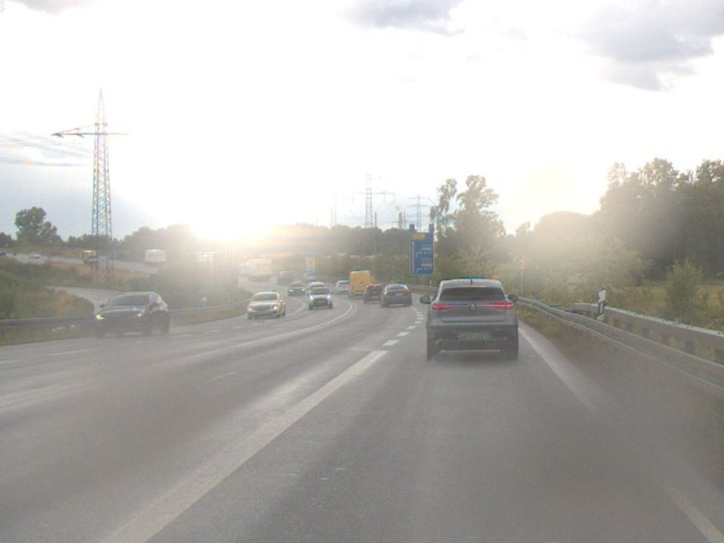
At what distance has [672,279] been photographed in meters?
61.9

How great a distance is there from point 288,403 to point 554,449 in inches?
219

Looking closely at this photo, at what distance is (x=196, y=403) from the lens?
55.4ft

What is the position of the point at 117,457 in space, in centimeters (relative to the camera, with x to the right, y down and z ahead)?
(-207, 151, 1133)

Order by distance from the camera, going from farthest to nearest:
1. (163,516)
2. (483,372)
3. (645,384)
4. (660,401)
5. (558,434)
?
1. (483,372)
2. (645,384)
3. (660,401)
4. (558,434)
5. (163,516)

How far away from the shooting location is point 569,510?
27.6ft

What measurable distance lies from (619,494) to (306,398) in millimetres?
8163

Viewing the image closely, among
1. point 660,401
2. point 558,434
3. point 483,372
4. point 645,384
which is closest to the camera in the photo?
point 558,434

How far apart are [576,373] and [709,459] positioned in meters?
9.21

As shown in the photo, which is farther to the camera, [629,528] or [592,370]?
[592,370]

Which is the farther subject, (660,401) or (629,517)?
(660,401)

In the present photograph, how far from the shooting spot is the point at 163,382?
20.3 m

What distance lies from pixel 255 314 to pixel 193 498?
67238 millimetres

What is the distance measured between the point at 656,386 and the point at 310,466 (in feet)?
18.8

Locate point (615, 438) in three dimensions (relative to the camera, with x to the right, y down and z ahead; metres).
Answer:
(2.43, 1.53, 12.32)

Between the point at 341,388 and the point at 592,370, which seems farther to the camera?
the point at 592,370

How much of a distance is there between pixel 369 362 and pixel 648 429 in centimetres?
1185

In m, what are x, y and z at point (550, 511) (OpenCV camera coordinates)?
(1.24, 1.51, 8.52)

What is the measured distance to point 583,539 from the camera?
756 cm

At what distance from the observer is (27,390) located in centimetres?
1908

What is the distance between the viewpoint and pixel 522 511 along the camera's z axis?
8350 mm

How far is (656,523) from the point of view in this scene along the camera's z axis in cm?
798

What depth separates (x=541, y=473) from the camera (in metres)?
10.3
